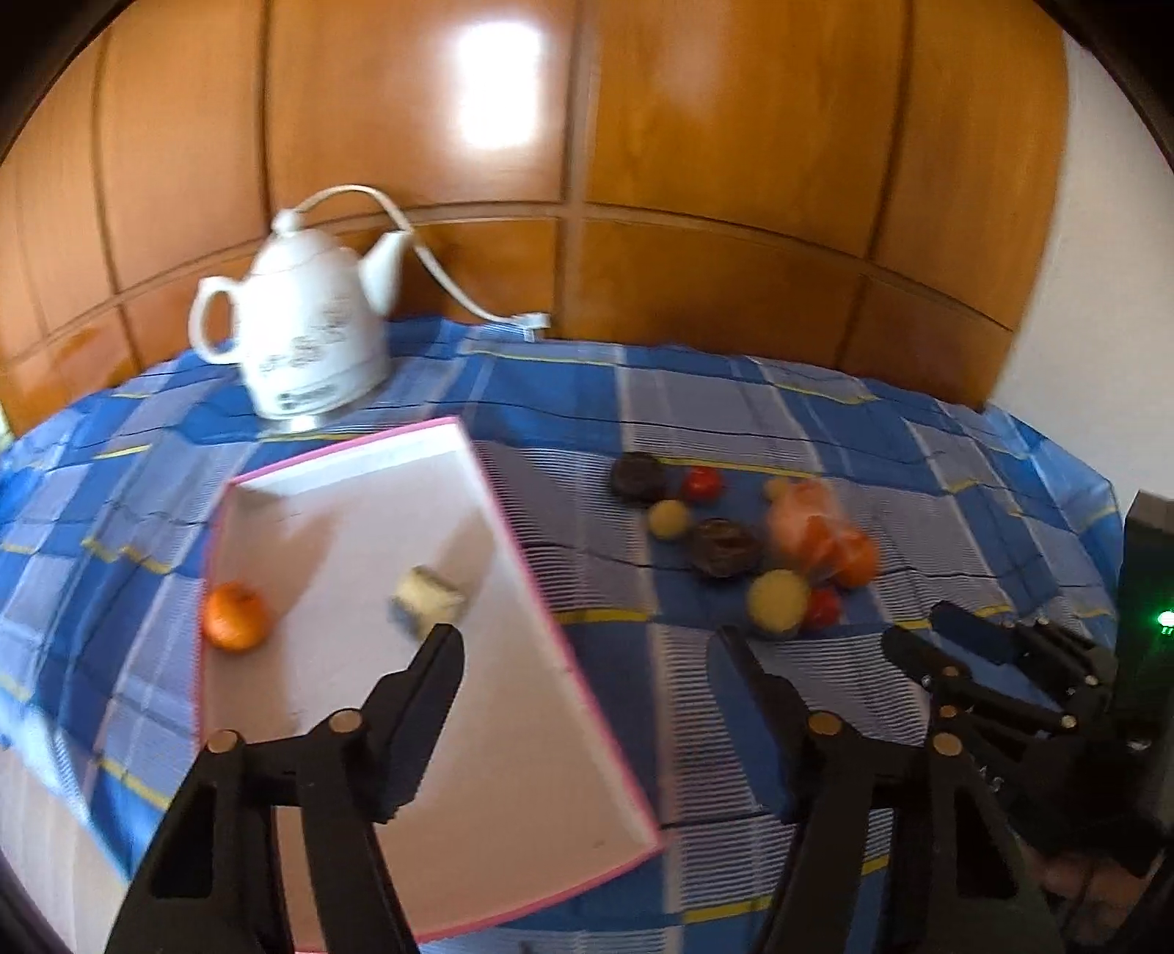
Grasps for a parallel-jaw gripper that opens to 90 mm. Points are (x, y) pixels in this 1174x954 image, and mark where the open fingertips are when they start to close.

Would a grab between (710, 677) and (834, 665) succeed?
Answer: No

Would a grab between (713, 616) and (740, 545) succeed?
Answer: No

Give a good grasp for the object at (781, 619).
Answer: [[729, 590], [806, 647]]

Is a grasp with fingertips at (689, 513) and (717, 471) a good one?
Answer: Yes

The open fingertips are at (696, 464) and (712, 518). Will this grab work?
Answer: Yes

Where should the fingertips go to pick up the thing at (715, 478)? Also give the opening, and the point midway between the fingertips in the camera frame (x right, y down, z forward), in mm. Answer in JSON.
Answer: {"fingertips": [[695, 462], [707, 520]], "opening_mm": 65, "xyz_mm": [86, -16, 321]}

